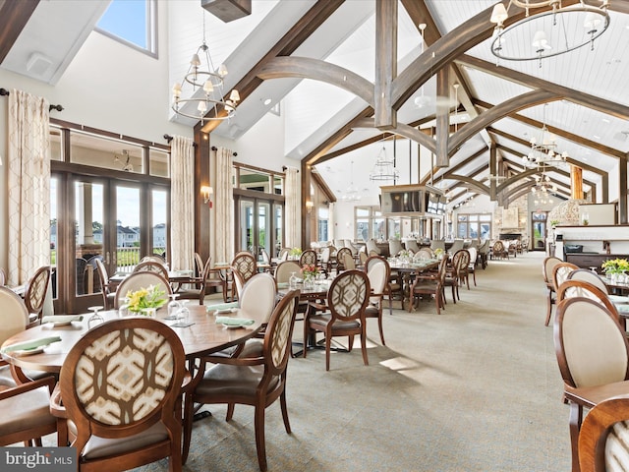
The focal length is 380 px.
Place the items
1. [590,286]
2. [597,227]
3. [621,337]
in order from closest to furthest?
[621,337] < [590,286] < [597,227]

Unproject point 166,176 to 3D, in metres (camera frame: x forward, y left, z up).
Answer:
(7.86, 3.05, 1.23)

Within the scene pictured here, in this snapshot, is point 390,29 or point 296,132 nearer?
point 390,29

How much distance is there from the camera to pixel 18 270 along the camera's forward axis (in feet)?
17.1

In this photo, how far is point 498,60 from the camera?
8.10 m

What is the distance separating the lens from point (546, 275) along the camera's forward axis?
5.49 m

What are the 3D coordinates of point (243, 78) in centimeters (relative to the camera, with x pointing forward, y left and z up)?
(788, 147, 326)

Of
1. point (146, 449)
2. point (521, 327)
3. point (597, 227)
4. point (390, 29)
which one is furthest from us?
point (597, 227)

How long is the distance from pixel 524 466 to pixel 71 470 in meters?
2.24

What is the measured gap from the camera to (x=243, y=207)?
10281 millimetres

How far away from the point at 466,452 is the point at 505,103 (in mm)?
8153

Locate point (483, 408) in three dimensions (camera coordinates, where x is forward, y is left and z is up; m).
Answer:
(2.81, -1.24, -1.27)

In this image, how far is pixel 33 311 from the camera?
405 cm

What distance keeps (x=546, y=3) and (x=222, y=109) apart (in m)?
6.16

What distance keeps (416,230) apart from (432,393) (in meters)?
16.8

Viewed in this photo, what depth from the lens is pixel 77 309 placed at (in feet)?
20.3

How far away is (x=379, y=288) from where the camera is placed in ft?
14.8

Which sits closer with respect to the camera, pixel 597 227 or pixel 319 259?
pixel 597 227

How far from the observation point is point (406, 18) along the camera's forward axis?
8062 millimetres

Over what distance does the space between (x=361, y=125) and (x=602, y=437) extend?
36.8ft

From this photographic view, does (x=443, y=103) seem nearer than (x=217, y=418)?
No

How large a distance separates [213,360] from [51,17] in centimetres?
535

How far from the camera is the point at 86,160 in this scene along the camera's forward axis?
6336 millimetres
